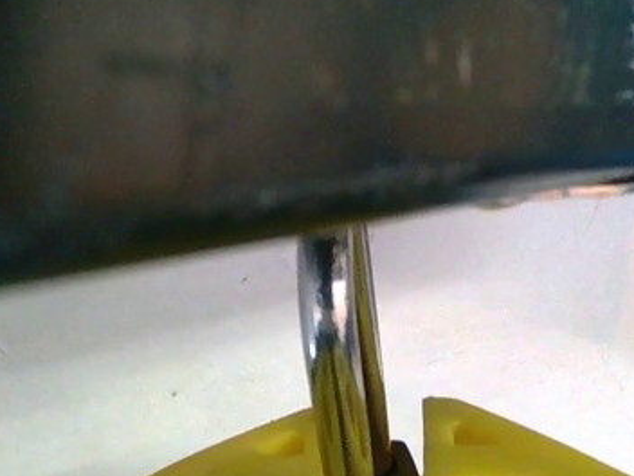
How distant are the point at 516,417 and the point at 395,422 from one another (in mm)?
71

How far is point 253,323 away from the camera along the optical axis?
0.475 ft

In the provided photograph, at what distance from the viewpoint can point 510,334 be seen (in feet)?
0.736

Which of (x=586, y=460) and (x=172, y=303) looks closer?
(x=586, y=460)

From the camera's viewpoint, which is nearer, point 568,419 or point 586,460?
point 586,460

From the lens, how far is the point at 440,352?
197 millimetres

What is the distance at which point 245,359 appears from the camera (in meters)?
0.146

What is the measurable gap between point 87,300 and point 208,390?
0.111 feet

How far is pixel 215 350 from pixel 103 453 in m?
0.026

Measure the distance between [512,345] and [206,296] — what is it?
126 millimetres

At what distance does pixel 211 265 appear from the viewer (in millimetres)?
134

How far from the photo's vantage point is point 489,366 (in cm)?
21.9

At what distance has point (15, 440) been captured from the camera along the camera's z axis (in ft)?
0.378

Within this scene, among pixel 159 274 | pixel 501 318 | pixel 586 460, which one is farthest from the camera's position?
pixel 501 318

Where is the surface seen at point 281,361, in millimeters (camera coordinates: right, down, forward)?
(-7, 26, 153)

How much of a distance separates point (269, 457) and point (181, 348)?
0.059 meters

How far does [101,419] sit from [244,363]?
30mm

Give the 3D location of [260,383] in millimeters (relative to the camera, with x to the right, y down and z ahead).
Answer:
(-11, 30, 150)

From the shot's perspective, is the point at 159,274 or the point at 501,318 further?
the point at 501,318

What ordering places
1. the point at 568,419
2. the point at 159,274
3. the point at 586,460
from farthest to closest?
the point at 568,419 → the point at 159,274 → the point at 586,460

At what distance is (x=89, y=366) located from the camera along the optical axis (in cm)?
12.1

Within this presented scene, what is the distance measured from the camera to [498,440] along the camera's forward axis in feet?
0.260

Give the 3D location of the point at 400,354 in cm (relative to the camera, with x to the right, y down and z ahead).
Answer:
(2.2, 2.9, 18.3)
